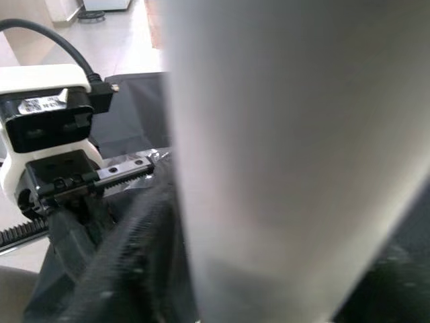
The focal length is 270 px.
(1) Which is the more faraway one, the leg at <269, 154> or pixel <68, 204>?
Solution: Pixel <68, 204>.
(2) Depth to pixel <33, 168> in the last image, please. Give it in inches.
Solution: About 6.0 in.
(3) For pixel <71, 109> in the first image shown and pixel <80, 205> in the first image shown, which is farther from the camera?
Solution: Pixel <80, 205> in the first image shown.
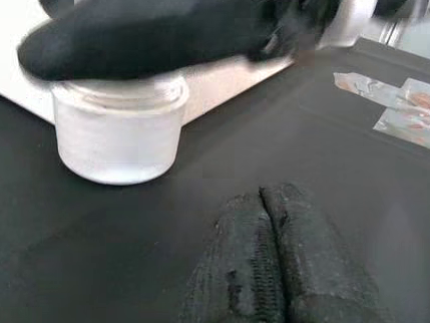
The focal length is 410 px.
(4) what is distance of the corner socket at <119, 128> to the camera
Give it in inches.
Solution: About 6.4 in.
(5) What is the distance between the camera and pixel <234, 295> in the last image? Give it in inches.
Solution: About 2.4 in.
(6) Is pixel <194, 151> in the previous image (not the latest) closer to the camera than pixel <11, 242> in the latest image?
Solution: Yes.
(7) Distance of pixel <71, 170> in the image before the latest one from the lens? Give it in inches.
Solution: About 6.3 in.
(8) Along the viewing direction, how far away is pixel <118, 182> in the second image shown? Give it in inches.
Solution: About 7.0 in.
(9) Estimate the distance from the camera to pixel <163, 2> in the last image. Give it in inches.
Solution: About 3.9 in.
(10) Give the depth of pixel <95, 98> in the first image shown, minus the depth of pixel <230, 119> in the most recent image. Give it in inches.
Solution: -3.8 in.
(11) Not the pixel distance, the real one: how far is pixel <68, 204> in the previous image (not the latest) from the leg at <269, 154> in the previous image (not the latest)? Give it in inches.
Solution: About 5.6 in.
